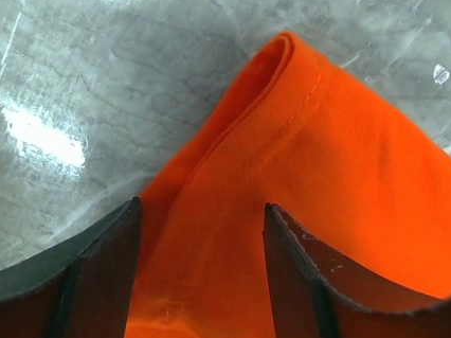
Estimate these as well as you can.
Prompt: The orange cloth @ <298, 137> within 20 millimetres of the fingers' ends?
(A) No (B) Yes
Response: A

